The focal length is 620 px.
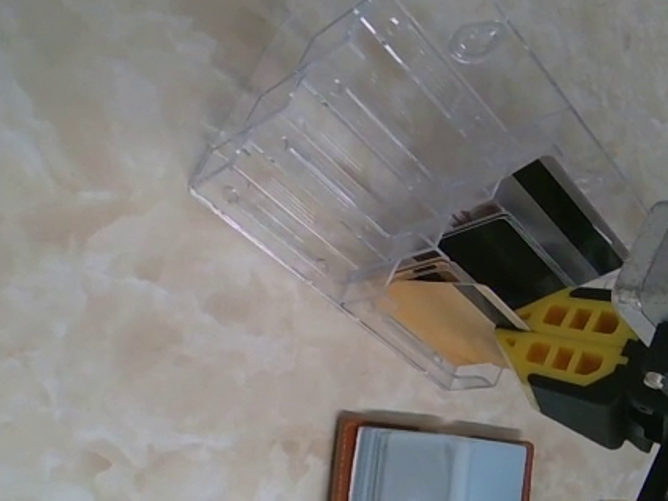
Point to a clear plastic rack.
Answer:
(393, 153)

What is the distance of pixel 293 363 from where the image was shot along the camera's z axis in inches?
11.83

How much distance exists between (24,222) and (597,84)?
437 millimetres

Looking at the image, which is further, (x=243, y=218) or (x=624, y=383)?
(x=243, y=218)

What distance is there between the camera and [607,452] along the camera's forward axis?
478 mm

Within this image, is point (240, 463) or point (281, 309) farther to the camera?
point (281, 309)

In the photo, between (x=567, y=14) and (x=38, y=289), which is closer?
(x=38, y=289)

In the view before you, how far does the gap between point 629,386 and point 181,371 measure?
178mm

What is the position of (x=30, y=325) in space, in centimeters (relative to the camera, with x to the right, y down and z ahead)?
(-11.5, 2.8, 22.4)

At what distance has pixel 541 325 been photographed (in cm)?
28.5

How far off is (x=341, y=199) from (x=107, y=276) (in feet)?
0.43

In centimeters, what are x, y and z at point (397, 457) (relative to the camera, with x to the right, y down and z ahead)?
(3.3, 10.9, 32.2)

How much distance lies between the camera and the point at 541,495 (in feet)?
1.39

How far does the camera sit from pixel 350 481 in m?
0.31

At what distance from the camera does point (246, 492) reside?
277 millimetres

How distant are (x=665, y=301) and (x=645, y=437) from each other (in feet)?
0.31

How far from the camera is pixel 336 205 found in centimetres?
32.5

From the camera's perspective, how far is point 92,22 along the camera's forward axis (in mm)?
252
